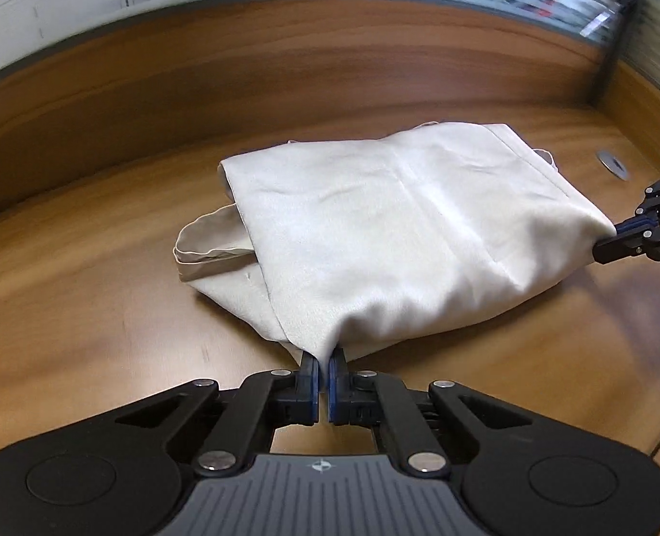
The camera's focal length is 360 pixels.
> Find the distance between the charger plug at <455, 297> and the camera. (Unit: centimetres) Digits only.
charger plug not visible
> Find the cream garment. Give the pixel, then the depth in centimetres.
<400, 230>, 19 centimeters
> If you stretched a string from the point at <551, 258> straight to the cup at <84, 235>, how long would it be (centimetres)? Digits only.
not in the image
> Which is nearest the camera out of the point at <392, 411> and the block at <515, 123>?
block not found
